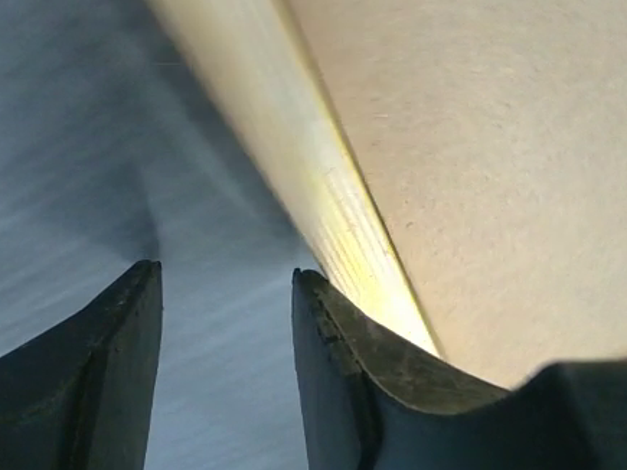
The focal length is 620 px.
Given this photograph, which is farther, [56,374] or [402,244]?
[402,244]

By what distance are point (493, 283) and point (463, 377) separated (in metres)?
0.099

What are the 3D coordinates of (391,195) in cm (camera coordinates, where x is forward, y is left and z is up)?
(14.6, -1.7, 0.9)

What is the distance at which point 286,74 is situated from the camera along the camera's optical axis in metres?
0.117

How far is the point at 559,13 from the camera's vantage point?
120mm

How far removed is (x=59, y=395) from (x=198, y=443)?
17.5cm

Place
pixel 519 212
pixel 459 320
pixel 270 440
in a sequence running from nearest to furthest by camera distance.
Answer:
1. pixel 519 212
2. pixel 459 320
3. pixel 270 440

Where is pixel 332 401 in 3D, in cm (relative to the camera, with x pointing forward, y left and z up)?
(9.0, -0.2, -2.3)

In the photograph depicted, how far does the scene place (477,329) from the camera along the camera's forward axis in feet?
0.632

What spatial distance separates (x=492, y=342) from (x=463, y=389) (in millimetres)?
126

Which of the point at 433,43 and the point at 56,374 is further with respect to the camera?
the point at 433,43

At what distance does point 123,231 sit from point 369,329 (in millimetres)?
68

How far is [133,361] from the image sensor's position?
10.2 cm

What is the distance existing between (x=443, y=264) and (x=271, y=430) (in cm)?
10.3

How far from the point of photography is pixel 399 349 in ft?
0.305

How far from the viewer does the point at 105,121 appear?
118 millimetres

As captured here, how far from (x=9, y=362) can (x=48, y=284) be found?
0.074m

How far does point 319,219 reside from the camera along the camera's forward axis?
14.7 cm

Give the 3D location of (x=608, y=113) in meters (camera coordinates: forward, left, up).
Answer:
(0.141, -0.063, 0.027)

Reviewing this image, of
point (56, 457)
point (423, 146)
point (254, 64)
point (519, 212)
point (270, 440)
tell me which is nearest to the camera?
point (56, 457)

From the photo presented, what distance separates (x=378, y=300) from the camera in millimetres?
173

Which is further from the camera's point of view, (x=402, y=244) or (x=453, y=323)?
(x=453, y=323)

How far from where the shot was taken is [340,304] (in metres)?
0.113
